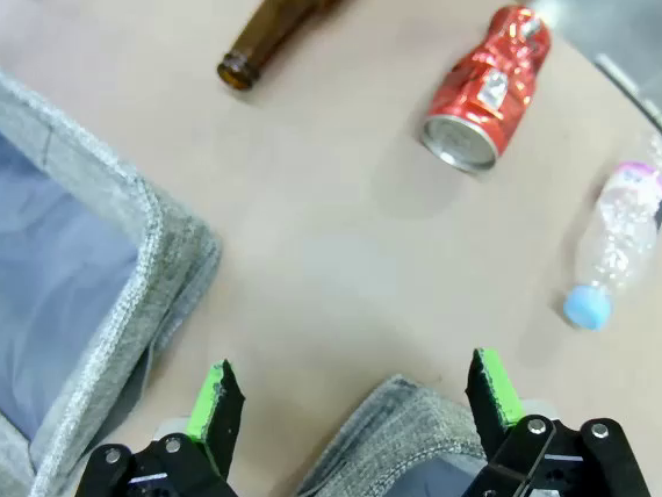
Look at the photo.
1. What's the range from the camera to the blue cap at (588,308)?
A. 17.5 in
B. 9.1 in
B. 9.1 in
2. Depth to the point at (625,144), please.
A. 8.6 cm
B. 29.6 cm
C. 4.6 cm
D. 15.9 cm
B. 29.6 cm
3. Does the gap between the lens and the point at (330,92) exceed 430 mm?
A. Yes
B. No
B. No
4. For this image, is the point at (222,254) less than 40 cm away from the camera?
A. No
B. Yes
B. Yes
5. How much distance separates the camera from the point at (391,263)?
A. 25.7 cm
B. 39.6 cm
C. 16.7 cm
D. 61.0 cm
A. 25.7 cm
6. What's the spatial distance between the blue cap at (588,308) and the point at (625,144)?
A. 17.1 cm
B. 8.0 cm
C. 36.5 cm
A. 17.1 cm
